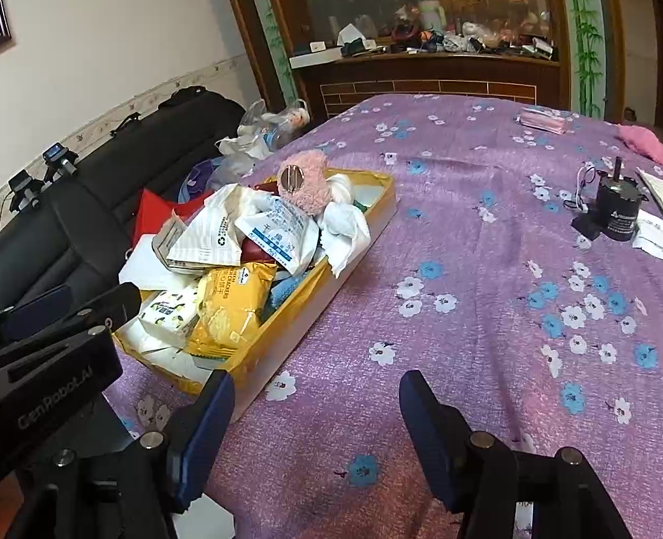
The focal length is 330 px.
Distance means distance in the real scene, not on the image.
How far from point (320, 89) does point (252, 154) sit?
22.79 inches

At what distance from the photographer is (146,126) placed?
1.113 meters

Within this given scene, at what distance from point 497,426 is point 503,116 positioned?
62.8 cm

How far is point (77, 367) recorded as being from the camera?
2.97 inches

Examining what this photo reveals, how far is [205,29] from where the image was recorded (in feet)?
4.453

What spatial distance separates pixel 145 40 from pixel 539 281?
69.45 inches

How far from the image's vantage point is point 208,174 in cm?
119.0

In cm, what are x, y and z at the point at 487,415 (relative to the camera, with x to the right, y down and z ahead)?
(9.9, 8.9, 17.4)

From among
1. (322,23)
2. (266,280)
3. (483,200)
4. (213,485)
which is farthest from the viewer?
(322,23)

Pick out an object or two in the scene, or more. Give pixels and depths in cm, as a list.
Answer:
- purple flower cloth (479, 302): 23.5 cm

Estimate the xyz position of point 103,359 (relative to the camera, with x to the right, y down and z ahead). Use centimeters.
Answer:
(-7.6, 2.9, 8.7)

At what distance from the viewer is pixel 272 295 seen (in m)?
0.237

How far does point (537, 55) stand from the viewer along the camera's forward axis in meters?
0.859

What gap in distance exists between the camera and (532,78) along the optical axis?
0.916 meters

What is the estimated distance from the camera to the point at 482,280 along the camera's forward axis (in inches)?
10.16

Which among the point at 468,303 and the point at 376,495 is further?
the point at 468,303

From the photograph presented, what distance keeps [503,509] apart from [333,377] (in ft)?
0.591

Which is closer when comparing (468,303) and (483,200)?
(468,303)
